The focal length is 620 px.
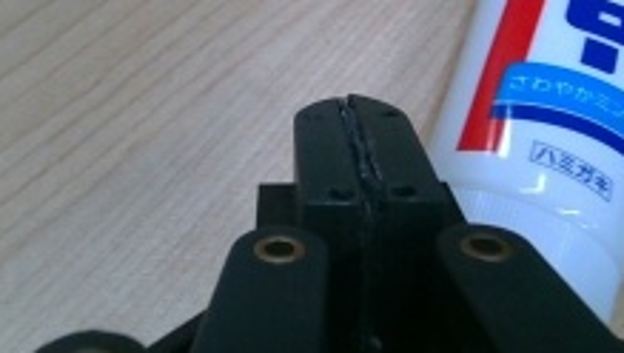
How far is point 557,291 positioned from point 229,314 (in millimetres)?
34

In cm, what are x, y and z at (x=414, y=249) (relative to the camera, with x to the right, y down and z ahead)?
(1.3, 0.9, 7.9)

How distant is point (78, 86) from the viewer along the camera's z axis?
14.0 centimetres

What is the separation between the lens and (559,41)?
0.441 ft

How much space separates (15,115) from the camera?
0.14 m

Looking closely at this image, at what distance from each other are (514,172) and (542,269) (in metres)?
0.06

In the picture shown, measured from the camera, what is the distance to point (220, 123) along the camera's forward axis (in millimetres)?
141

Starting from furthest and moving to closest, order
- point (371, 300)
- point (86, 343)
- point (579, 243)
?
point (579, 243), point (371, 300), point (86, 343)

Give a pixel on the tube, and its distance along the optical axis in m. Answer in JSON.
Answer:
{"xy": [568, 49], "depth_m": 0.134}

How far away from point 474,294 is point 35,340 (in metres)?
0.09

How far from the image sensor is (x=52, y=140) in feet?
0.45

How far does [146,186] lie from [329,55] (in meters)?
0.05

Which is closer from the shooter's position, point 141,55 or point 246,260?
point 246,260

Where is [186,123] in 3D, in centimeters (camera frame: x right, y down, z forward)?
(-2.9, -1.2, 14.0)

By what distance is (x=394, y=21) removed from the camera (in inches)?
6.05

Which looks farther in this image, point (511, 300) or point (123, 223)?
point (123, 223)

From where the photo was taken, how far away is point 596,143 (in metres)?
0.13

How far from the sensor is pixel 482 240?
0.07 meters
